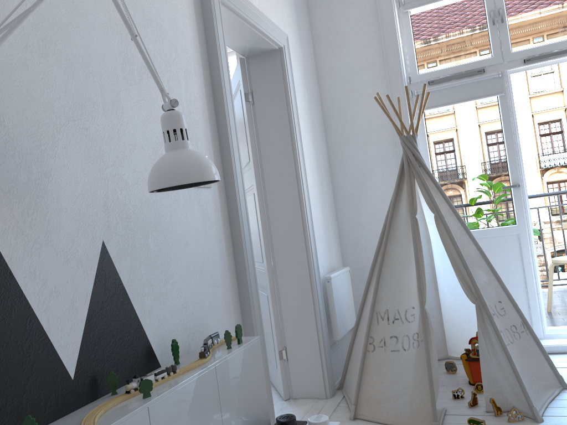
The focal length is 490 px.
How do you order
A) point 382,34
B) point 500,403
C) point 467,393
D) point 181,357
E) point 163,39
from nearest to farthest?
point 181,357 → point 163,39 → point 500,403 → point 467,393 → point 382,34

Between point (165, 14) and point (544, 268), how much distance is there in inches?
979

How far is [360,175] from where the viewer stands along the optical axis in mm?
3550

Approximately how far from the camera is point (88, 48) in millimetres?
1426

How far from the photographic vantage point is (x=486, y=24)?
334cm

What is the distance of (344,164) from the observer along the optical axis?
3591mm

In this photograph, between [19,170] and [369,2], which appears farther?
[369,2]

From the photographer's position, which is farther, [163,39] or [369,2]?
[369,2]

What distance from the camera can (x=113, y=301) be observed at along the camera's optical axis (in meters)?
1.38

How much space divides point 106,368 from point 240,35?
1.90m

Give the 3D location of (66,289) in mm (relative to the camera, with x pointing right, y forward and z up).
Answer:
(-546, 1237, -183)

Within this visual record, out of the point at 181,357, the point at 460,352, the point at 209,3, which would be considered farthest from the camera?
the point at 460,352

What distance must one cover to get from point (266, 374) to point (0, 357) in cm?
124

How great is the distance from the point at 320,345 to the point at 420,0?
2475 mm

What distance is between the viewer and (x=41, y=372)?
3.73 ft

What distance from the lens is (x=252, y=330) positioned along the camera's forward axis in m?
2.05

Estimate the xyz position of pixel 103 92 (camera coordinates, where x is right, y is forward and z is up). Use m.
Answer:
(-0.54, 1.46, 0.37)

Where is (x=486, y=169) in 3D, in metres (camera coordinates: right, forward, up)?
(1.39, 3.36, 0.32)

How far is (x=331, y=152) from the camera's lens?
363 centimetres

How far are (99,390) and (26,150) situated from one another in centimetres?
64

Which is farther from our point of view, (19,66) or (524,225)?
(524,225)

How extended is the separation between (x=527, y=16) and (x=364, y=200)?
161 centimetres

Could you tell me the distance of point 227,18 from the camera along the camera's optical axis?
2.39m
